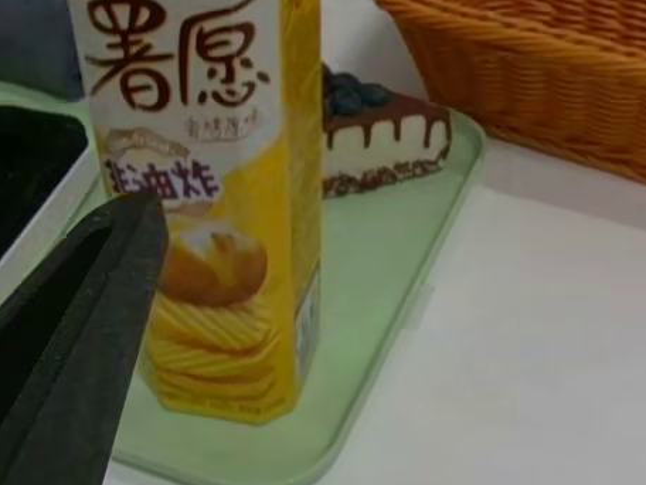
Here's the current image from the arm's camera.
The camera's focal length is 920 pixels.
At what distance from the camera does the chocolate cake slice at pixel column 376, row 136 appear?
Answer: 44.9 cm
